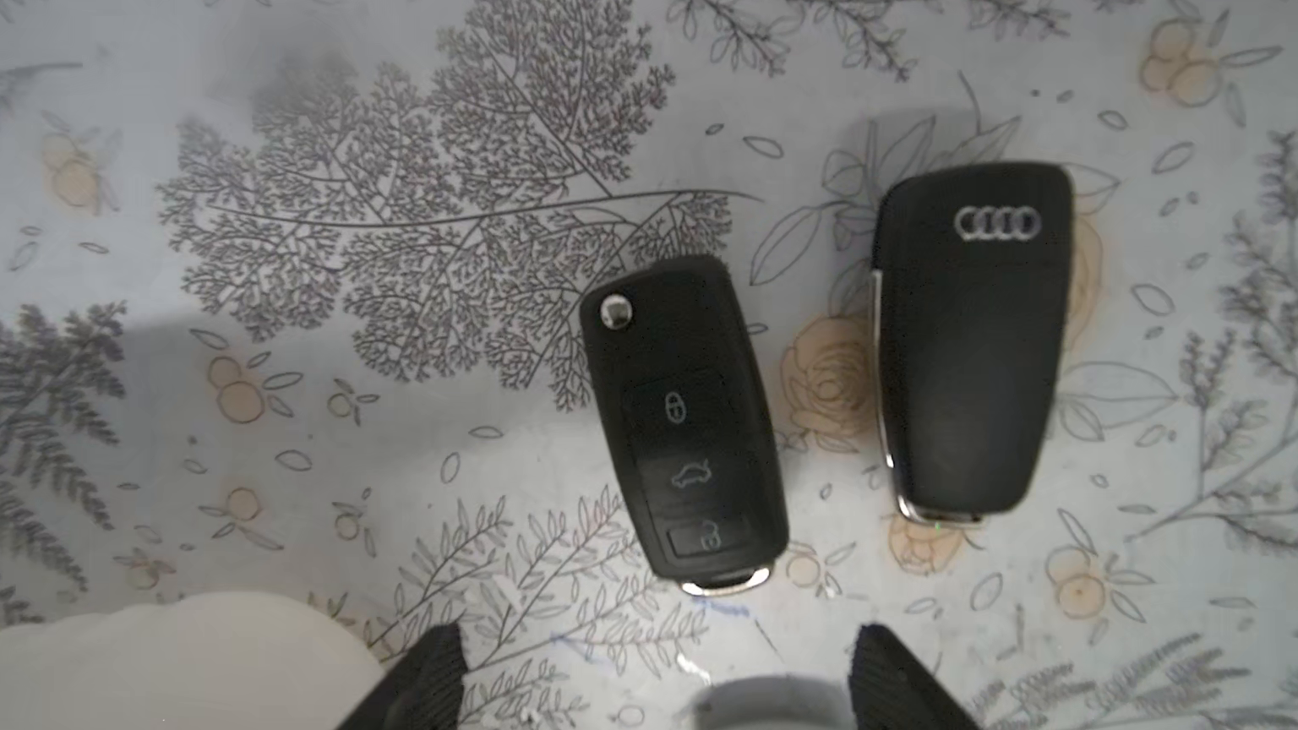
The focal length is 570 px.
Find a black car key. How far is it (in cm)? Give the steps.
Pixel: (678, 390)
Opposite edges: (610, 451), (767, 407)
Size in pixels = √((767 − 610)² + (451 − 407)²) = 163 px
True size ≈ 3.3 cm
Depth = focal length × true size / size in pixels = 570 × 3.3 / 163 = 11.5 cm
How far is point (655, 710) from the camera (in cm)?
14.0
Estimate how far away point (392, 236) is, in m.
0.130
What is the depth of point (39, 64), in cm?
13.0
